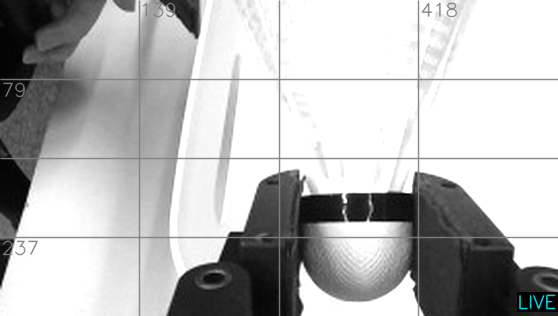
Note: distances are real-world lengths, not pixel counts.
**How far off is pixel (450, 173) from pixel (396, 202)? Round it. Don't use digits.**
Twenty-two centimetres

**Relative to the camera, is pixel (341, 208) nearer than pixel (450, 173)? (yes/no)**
Yes

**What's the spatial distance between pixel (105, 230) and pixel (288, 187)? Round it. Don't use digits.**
Twenty-three centimetres

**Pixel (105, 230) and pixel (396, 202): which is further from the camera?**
Pixel (105, 230)

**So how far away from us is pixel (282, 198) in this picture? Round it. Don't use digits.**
Nine centimetres

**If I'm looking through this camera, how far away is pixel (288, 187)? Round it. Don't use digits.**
Ten centimetres

